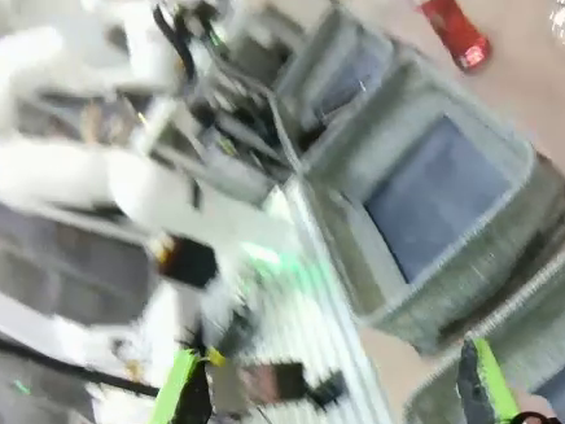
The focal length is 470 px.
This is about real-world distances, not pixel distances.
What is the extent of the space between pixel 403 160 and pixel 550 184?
26.8cm

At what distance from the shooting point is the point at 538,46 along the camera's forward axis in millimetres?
490

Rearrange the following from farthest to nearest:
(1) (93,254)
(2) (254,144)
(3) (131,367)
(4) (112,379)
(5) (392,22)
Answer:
(1) (93,254) → (2) (254,144) → (3) (131,367) → (5) (392,22) → (4) (112,379)

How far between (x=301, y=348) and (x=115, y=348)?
24.28 inches

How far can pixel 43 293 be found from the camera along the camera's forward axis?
330.5 centimetres

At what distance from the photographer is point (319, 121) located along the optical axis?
0.819 m

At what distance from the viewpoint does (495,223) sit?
0.353 metres

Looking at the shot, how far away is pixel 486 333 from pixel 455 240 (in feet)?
0.577

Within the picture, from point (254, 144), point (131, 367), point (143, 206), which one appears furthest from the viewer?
point (254, 144)

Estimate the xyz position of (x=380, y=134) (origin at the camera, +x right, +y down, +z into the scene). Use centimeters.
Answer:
(12.9, -10.4, 61.2)

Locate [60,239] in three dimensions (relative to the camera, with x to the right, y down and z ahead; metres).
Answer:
(-1.832, 0.208, 3.586)

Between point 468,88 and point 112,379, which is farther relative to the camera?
point 112,379

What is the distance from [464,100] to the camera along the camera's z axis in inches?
17.64

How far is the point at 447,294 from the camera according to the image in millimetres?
384

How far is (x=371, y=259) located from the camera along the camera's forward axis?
0.550m

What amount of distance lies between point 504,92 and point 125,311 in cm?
358.8

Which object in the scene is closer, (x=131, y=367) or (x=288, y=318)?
(x=288, y=318)

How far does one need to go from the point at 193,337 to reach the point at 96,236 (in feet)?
9.457

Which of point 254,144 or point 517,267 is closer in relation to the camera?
point 517,267

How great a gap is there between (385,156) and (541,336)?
1.099ft

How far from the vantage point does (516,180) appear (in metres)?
0.442

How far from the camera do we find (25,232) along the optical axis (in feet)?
11.241

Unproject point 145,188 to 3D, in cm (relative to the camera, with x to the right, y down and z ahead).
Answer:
(-26.0, -4.5, 87.0)
